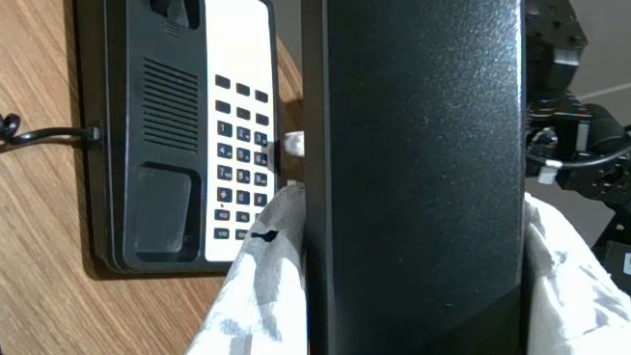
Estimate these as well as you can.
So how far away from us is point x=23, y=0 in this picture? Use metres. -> roughly 0.388 metres
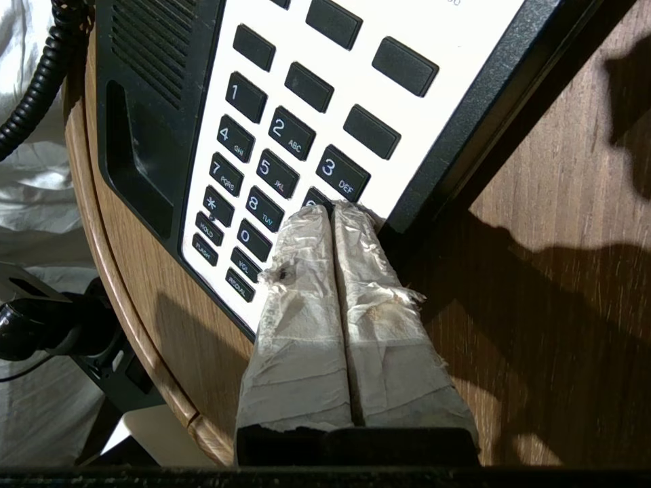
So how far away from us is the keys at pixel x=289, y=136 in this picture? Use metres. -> roughly 0.125 metres
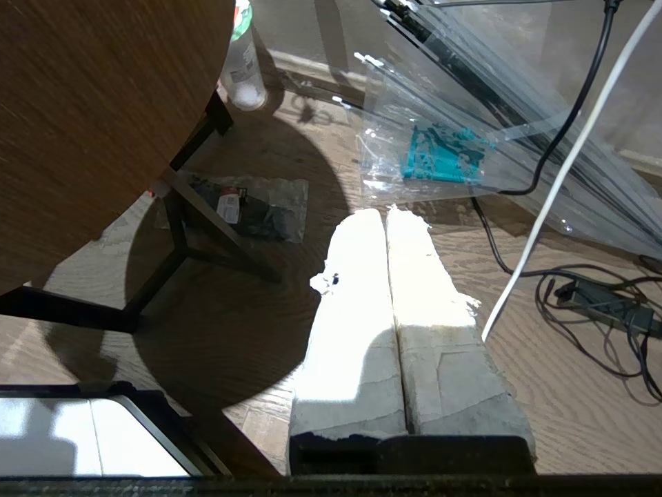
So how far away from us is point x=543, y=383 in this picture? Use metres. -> roughly 0.628 metres
